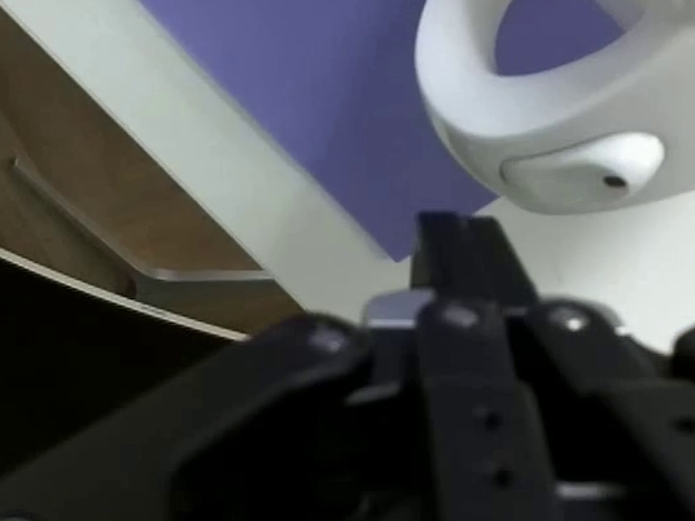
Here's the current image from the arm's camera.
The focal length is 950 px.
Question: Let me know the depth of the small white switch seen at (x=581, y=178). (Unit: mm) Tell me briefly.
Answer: The depth of the small white switch seen at (x=581, y=178) is 218 mm.

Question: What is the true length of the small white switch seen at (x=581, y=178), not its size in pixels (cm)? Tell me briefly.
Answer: The maximum extent of the small white switch seen at (x=581, y=178) is roughly 4 cm.

